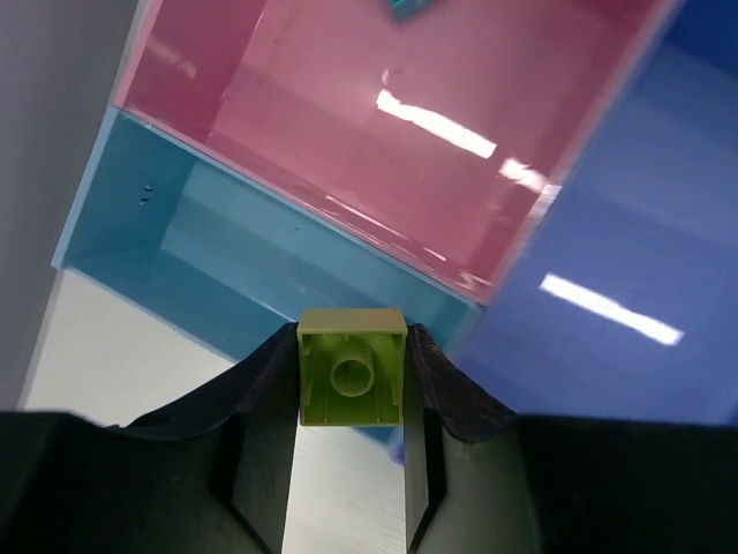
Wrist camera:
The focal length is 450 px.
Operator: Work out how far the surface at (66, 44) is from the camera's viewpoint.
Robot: Around 24.4 centimeters.
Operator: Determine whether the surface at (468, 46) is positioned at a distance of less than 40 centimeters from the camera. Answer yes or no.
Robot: Yes.
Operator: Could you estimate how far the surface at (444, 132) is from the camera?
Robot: Around 22.9 centimeters.
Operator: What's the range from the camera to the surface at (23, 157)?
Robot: Around 25.3 centimeters.
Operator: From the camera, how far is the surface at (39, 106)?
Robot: Around 24.7 centimeters.
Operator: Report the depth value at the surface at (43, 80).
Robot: Around 24.3 centimeters.
